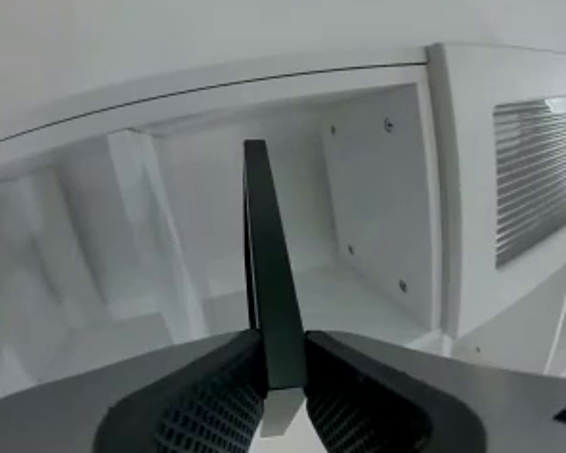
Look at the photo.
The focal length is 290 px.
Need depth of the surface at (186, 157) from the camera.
From the lens, the surface at (186, 157) is about 40.3 cm away.

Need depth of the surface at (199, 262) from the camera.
From the lens, the surface at (199, 262) is about 44.5 cm away.

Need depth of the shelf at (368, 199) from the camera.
From the lens, the shelf at (368, 199) is about 34.7 cm away.

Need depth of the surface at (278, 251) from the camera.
From the lens, the surface at (278, 251) is about 12.3 cm away.

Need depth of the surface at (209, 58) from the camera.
From the lens, the surface at (209, 58) is about 37.1 cm away.

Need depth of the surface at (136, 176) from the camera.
From the lens, the surface at (136, 176) is about 18.5 cm away.

